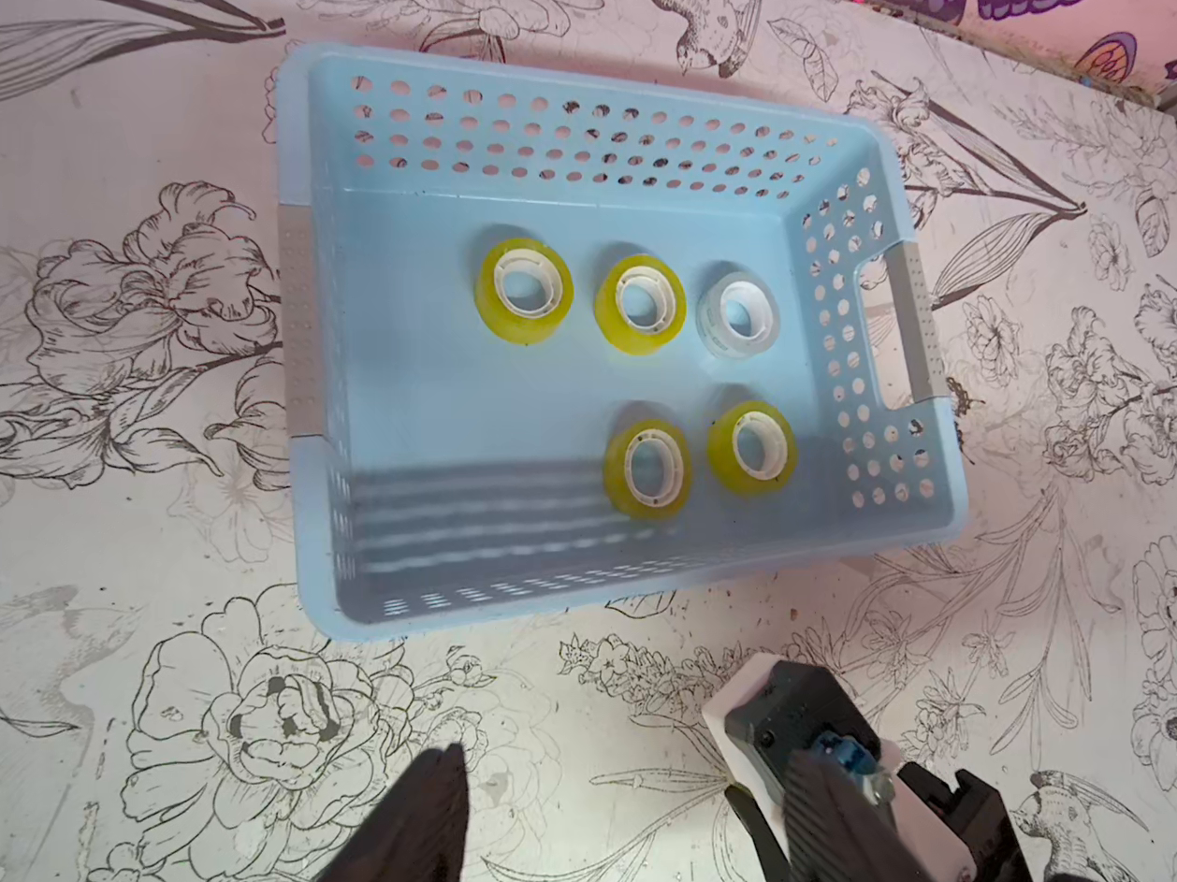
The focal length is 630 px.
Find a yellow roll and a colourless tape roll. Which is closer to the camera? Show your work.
Yellow roll: pixel (526, 322), depth ≈ 31.5 cm
Colourless tape roll: pixel (738, 314), depth ≈ 38.6 cm
Compare the depths: 31.5 < 38.6
Answer: yellow roll
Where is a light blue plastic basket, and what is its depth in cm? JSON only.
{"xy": [457, 521], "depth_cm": 30.1}
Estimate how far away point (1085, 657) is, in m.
0.428
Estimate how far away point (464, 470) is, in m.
0.307
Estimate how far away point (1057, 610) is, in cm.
42.7
